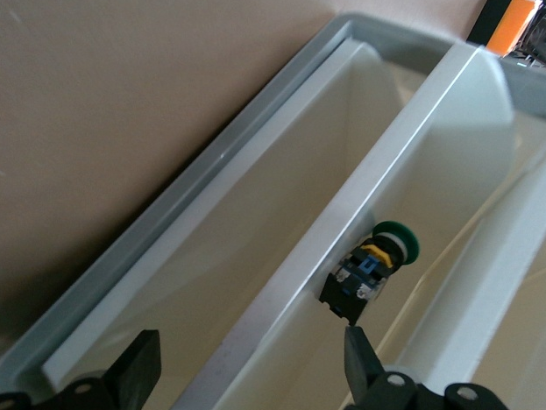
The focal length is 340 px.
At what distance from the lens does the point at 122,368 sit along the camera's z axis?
0.118 m

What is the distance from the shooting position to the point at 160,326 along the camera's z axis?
20.1 cm

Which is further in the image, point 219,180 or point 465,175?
point 465,175

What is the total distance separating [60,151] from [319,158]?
174 millimetres

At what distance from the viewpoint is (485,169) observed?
0.795ft

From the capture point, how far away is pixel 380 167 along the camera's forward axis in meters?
0.174

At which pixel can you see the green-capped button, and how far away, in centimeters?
(374, 269), 20.1 centimeters

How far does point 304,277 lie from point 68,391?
3.71 inches

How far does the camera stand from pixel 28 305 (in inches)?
6.26

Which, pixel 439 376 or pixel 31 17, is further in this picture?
pixel 439 376

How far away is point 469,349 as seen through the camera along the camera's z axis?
0.156m

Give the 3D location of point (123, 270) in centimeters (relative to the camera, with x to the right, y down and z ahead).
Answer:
(-7.6, 3.3, 17.2)

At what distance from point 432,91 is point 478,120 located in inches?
1.99

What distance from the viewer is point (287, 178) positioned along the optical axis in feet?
0.768

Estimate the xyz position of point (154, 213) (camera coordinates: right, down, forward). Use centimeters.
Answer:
(-6.3, 0.4, 18.1)

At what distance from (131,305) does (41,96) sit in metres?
0.104

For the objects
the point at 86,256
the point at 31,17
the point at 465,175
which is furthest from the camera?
the point at 465,175

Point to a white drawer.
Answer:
(449, 214)

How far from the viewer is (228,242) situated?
215mm
